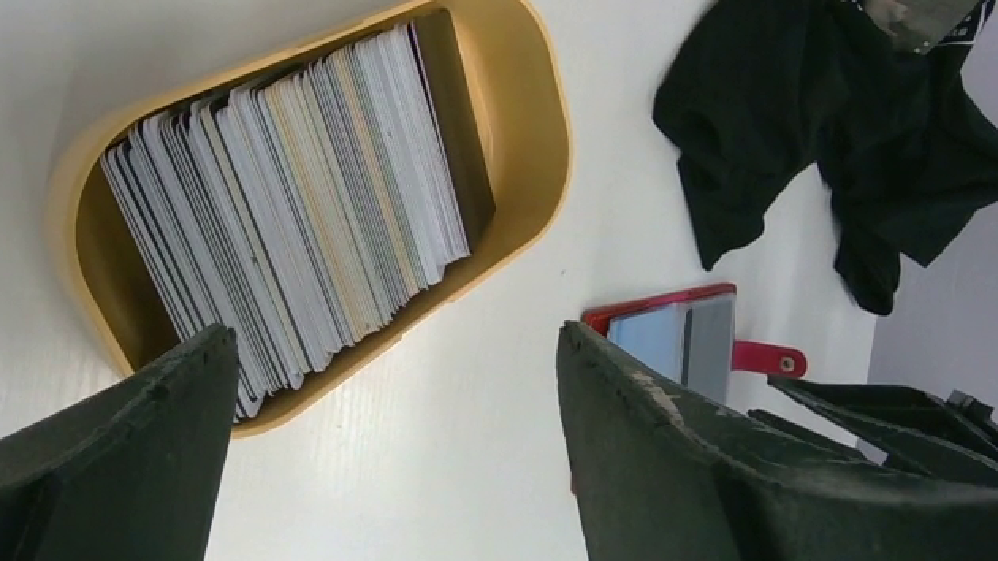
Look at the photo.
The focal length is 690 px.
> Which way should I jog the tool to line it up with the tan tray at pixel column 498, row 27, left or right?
Right.
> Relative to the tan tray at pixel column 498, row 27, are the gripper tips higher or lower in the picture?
Lower.
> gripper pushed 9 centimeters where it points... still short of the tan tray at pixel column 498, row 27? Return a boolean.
True
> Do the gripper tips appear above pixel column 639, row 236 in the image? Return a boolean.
False.
